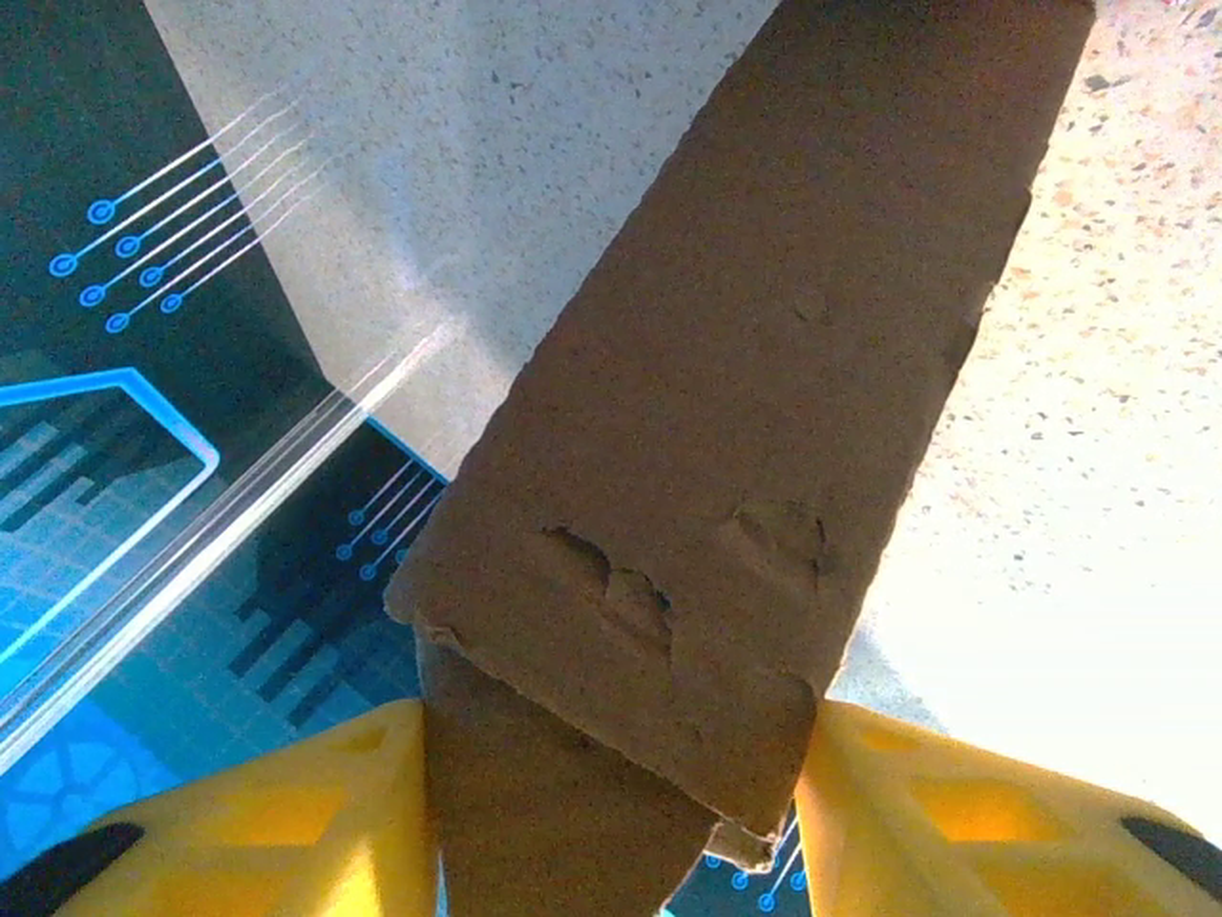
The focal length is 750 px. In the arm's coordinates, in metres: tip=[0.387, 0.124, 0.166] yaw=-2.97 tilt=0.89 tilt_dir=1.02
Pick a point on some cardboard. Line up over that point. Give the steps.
Cardboard: at (655, 539)
Spot straight below the gripper: (624, 743)
Offset right in the image ≈ -0.009 m (as if seen from straight overhead; perspective puts the point's pixel right of the landing spot)
Offset up in the image ≈ 0.018 m
Image right, in the arm's axes = (cos(yaw), sin(yaw)) = (cos(-2.97), sin(-2.97)) = (-0.985, -0.171)
Image up, in the arm's axes = (-sin(yaw), cos(yaw)) = (0.171, -0.985)
Move = offset right × image right + offset up × image up = -0.009 × (-0.985, -0.171) + 0.018 × (0.171, -0.985) = (0.012, -0.016) m
Goal = tip + move = (0.387, 0.124) + (0.012, -0.016) = (0.399, 0.108) m
Distance to move = √(0.012² + (-0.016)²) = 0.02000 m
Lined up before the move (within 0.02 m)? 0.02000 ≥ 0.02, so no
